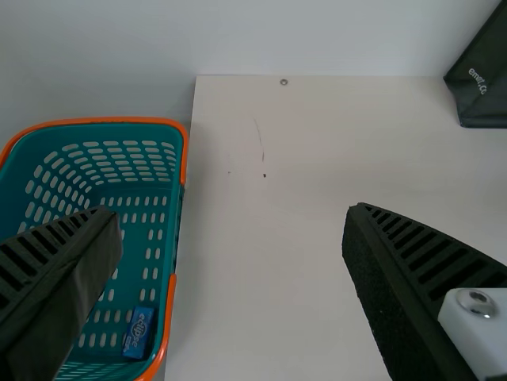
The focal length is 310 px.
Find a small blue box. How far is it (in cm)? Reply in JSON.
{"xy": [138, 332], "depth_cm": 50.0}
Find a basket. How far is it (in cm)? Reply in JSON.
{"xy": [64, 167], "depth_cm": 54.5}
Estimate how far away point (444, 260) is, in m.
0.079
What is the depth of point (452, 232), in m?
0.458
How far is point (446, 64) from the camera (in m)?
0.583
